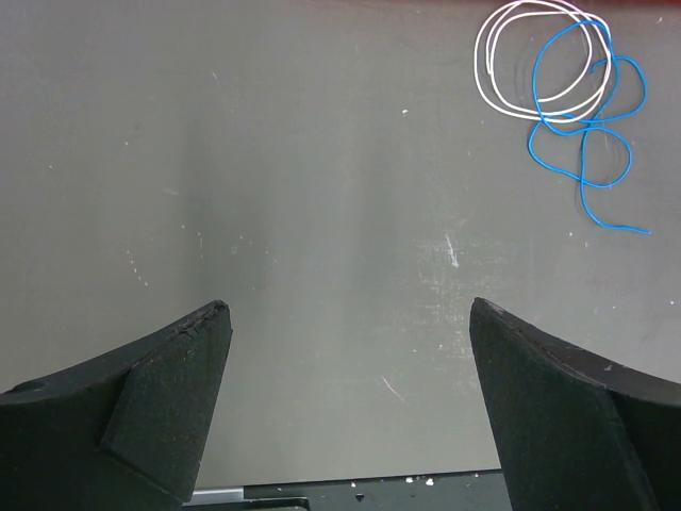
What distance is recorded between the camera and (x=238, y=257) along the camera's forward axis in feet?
1.006

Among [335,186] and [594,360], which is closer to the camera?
[594,360]

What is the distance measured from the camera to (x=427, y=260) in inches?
12.80

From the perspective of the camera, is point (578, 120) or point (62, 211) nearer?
point (62, 211)

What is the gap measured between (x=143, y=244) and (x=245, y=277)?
0.250ft

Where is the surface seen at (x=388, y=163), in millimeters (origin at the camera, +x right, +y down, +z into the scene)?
(33, -71, 320)

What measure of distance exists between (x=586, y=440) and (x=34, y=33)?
1.263 feet

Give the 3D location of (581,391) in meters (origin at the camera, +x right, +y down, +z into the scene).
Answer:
(0.043, 0.025, 0.076)

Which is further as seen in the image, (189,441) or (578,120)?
(578,120)

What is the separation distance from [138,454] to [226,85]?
27.8 centimetres

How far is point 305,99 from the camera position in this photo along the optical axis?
31.1cm

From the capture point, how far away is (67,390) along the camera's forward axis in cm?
7.0

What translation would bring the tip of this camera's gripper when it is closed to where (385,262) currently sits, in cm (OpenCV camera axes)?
(3.0, -1.4, 17.2)

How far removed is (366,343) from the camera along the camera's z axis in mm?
320

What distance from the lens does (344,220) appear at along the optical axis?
31.6 cm

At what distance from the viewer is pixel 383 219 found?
1.051 ft

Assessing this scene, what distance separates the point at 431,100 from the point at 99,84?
0.244m

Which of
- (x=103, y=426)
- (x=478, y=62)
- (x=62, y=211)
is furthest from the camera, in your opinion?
(x=478, y=62)

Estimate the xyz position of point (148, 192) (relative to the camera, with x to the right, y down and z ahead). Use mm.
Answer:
(-142, -46, 298)

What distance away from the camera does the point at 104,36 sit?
0.959 feet

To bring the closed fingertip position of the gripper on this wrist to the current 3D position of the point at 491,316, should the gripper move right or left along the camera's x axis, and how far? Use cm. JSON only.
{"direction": "right", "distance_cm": 4.3}

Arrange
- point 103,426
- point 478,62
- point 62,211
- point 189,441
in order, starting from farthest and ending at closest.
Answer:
point 478,62 > point 62,211 > point 189,441 > point 103,426

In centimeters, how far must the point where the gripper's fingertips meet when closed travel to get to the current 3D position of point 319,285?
16.7

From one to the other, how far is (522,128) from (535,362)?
0.288 metres

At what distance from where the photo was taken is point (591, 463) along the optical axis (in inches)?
2.88

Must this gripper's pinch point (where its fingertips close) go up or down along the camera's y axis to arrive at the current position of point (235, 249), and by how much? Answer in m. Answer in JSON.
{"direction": "up", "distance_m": 0.024}

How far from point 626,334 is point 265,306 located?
301 millimetres
